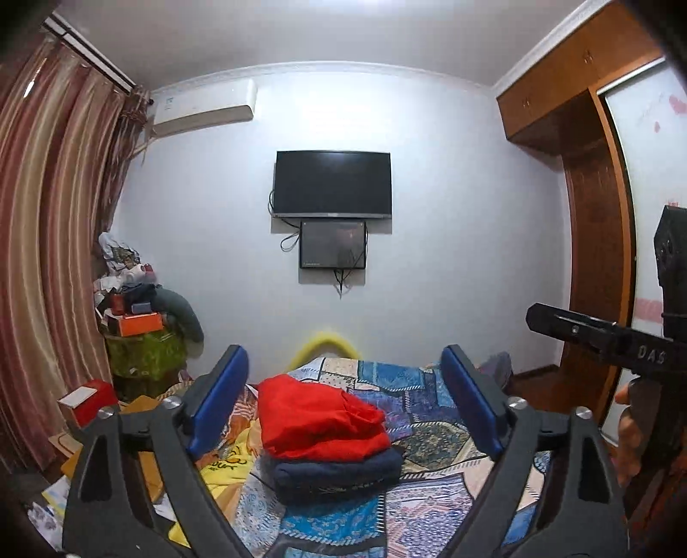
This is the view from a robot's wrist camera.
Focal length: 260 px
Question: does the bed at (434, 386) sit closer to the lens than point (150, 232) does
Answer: Yes.

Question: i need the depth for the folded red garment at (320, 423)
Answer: Around 0.39 m.

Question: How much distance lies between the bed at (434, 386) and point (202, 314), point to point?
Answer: Around 1.40 m.

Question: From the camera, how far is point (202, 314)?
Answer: Around 1.50 m.

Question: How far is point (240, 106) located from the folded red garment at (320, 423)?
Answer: Around 1.76 m.

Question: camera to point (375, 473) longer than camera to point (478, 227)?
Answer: No.

